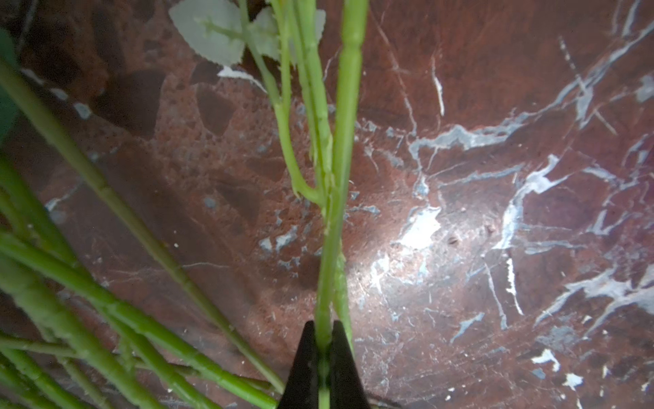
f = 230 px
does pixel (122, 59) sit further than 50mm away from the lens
Yes.
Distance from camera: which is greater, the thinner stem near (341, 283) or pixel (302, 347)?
thinner stem near (341, 283)
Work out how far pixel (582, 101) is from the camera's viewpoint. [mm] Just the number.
89
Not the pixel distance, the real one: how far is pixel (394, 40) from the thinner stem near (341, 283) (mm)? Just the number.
96
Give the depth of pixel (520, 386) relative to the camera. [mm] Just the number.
127
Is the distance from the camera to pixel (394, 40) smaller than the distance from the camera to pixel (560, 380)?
Yes.
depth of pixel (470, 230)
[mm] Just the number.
103
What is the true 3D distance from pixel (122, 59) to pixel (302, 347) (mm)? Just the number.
119
